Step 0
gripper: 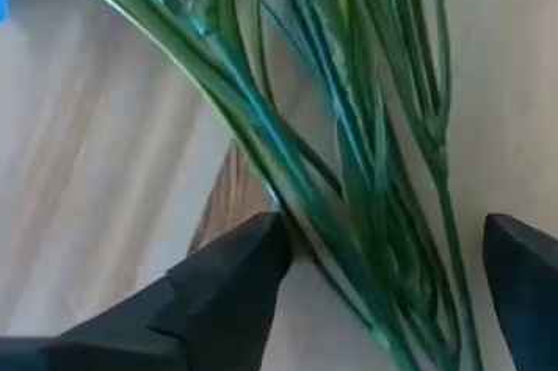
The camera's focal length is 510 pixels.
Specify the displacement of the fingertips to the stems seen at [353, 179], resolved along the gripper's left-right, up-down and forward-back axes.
Left by 8 millimetres / up by 17 millimetres / back by 7 millimetres
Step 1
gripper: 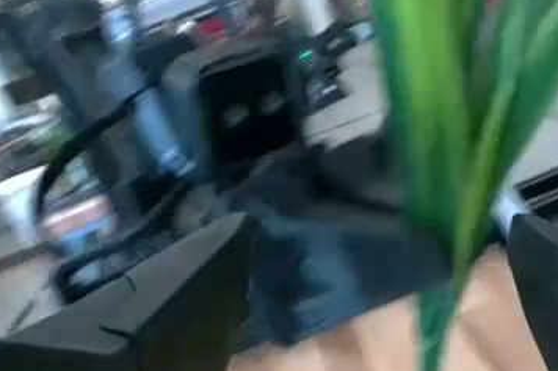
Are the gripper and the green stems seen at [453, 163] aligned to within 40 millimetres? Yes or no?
Yes
